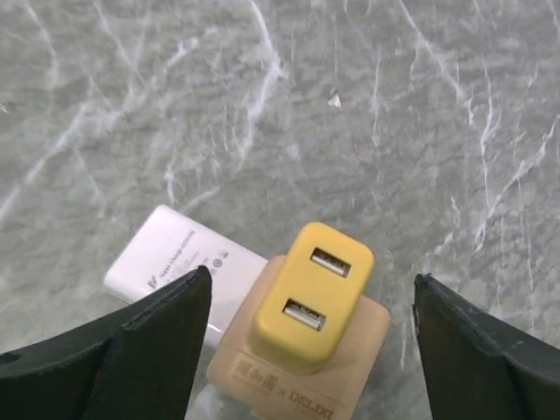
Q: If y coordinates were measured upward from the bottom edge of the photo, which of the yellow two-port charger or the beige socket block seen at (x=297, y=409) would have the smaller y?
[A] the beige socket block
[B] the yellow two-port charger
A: A
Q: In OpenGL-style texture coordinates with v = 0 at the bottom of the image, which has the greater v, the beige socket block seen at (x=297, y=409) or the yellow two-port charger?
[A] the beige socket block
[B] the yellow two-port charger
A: B
